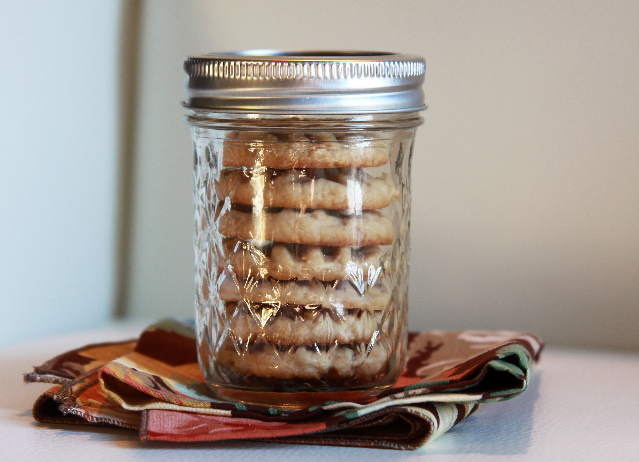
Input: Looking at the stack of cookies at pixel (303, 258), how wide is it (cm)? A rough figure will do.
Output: 5cm.
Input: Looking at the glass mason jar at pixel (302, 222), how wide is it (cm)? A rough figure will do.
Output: 6cm.
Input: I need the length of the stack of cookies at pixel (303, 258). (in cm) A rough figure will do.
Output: 7cm.
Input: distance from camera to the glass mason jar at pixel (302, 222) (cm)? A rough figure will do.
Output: 31cm.
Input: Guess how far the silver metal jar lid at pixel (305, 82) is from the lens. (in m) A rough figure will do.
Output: 0.31m.
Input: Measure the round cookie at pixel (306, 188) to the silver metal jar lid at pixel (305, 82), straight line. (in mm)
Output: 31mm.
